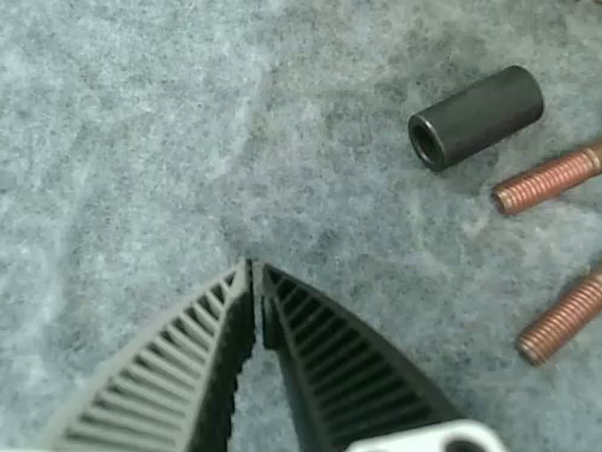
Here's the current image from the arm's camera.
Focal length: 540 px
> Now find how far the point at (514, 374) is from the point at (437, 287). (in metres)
0.030 m.
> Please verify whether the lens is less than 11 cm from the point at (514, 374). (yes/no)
No.
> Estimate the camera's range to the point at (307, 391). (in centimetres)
9.0 cm.
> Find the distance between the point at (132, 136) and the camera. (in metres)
0.156 m.
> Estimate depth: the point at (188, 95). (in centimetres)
15.9 cm.
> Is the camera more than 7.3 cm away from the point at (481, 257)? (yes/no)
Yes.
